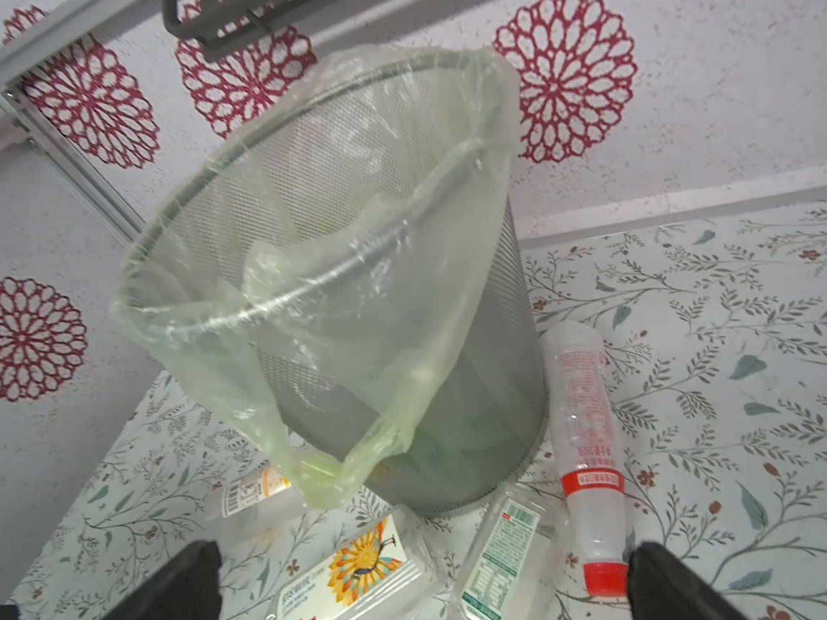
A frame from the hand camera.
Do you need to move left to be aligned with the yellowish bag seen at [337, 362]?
yep
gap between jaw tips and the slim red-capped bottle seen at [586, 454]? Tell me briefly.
About 263 millimetres straight-line.
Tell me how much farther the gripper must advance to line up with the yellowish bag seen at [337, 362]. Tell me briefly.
About 97 millimetres, forward only.
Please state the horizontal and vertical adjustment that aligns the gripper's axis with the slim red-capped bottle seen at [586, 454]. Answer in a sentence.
Move the gripper 125 millimetres right and 140 millimetres down.
